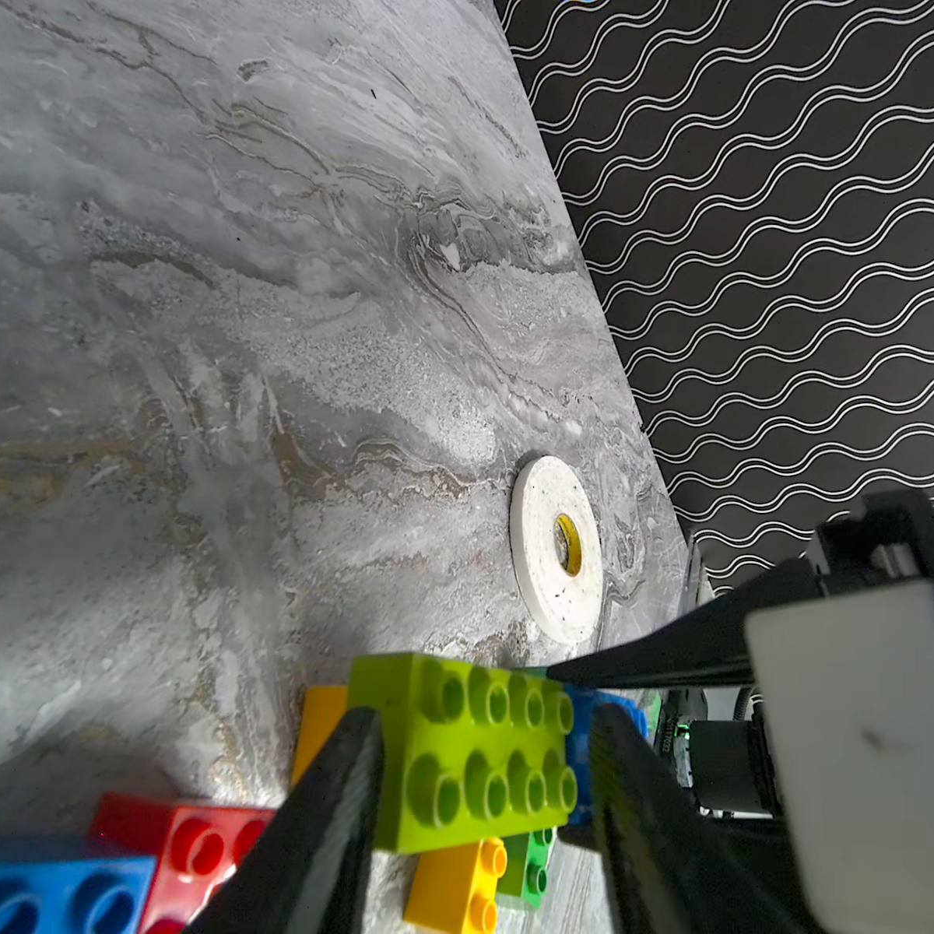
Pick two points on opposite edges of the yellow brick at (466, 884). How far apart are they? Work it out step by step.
Real size ≈ 3.2 cm
Edges: (415, 876), (495, 889)
Apparent size = √((495 − 415)² + (889 − 876)²) = 81 px
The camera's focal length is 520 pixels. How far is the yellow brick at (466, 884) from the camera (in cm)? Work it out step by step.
Distance from the camera = focal length × real size ÷ apparent size = 520 × 3.2 ÷ 81 = 20.5 cm
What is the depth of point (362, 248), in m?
0.276
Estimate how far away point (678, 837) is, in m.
0.063
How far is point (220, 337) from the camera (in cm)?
19.4
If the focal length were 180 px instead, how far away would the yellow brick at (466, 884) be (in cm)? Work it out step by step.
Distance from the camera = focal length × real size ÷ apparent size = 180 × 3.2 ÷ 81 = 7.1 cm
